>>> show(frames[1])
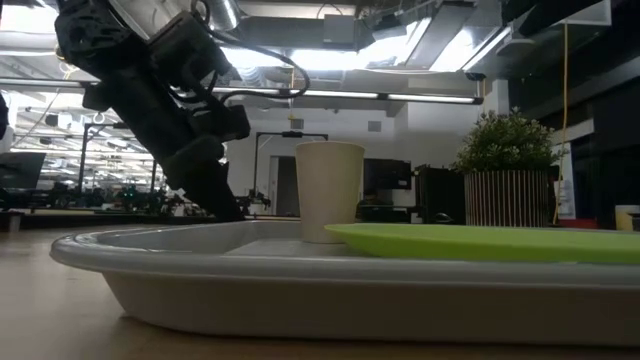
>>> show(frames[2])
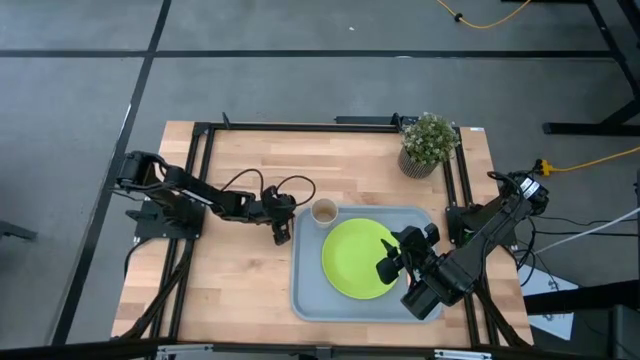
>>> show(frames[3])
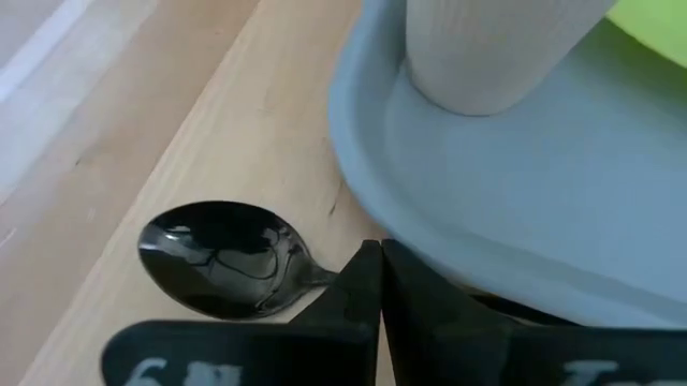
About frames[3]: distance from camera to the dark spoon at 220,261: 11 centimetres
